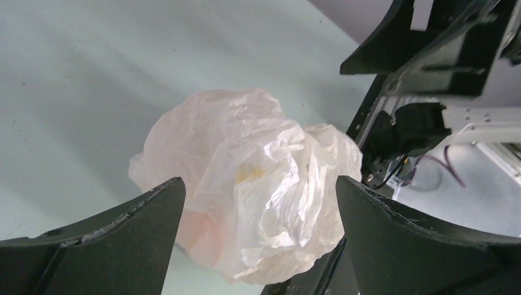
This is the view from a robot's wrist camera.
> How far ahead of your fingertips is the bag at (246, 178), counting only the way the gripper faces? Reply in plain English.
The bag at (246, 178) is 4.2 cm ahead.
